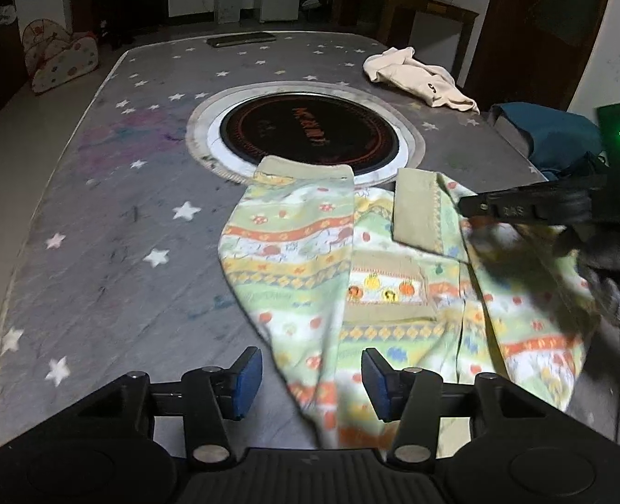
How far off is the spot at (234, 341) from whoever took this picture? No need to be exact. Say it as you would aloud.
twenty-three centimetres
Quick one: the spot at (333, 52) or the spot at (97, 71), which is farther out from the camera?
the spot at (97, 71)
The spot at (145, 62) closer than 26 centimetres to the lens?
no
i need the depth for the spot at (426, 21)
No need to be exact. Say it as you would aloud.
two hundred twenty-seven centimetres
depth of the spot at (106, 215)
No need to be exact. Say it as you would aloud.
thirty centimetres
Guess how far the spot at (87, 98) is from the lens. No need to be exact. Say it as you would aloud.
one hundred ninety-six centimetres
How far apart are the spot at (106, 215) and the spot at (426, 21) in real space, point to point? No need to be exact. Say it as you would aloud.
two hundred ninety-five centimetres
